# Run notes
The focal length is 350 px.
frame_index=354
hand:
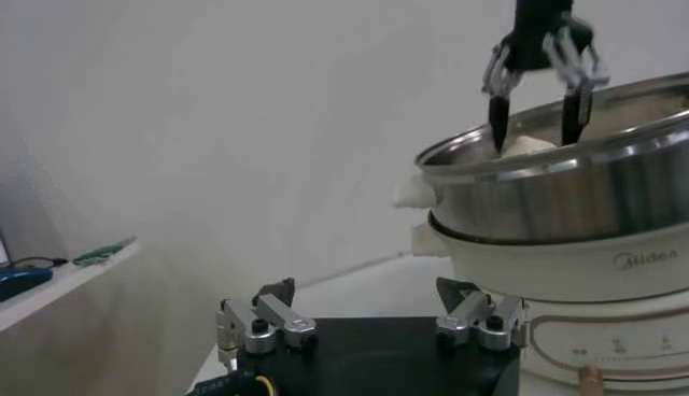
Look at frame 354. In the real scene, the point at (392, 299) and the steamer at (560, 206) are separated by 356 millimeters, point to point.
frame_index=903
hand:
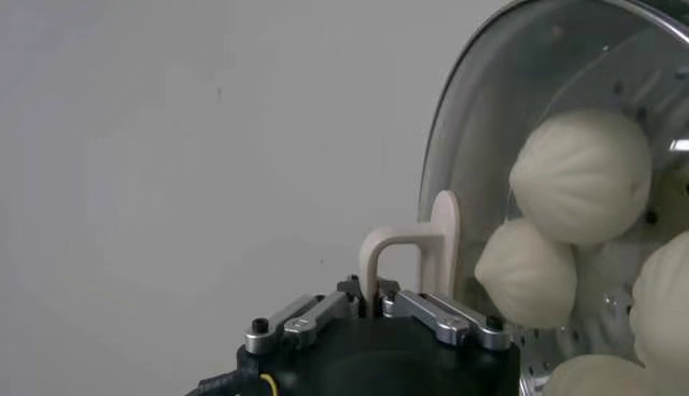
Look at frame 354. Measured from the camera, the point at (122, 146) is 685 millimeters away.
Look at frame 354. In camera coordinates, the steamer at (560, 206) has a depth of 259 millimeters.
